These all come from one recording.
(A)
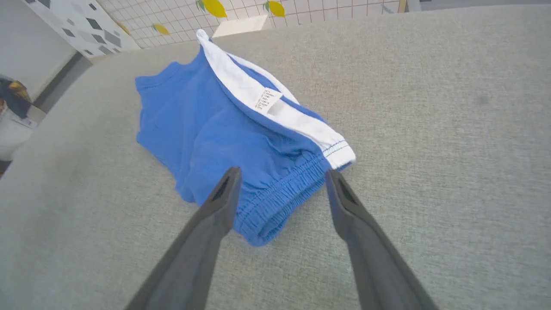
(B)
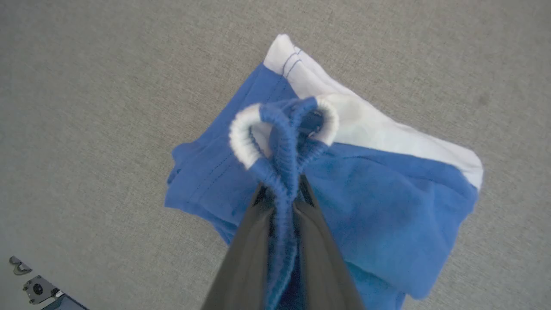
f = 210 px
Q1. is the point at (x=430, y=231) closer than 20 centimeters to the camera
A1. yes

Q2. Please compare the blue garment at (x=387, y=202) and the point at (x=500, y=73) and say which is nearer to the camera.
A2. the blue garment at (x=387, y=202)

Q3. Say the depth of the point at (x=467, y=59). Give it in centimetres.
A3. 15.4 centimeters

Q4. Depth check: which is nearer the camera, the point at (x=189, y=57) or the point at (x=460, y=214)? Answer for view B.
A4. the point at (x=460, y=214)

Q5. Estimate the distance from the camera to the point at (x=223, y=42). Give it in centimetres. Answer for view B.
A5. 15.7 centimeters

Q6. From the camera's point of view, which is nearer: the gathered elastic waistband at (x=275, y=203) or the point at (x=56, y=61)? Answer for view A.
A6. the gathered elastic waistband at (x=275, y=203)

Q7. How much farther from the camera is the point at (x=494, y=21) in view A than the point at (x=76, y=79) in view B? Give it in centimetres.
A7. 7.2 centimeters

